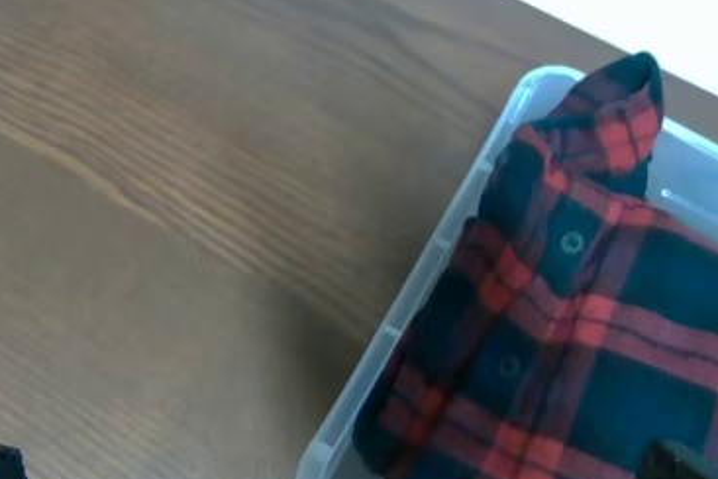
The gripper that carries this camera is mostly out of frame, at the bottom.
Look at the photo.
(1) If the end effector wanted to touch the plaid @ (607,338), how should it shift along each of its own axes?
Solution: 134mm right, then 93mm down, then 175mm forward.
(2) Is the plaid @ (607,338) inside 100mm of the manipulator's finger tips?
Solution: No.
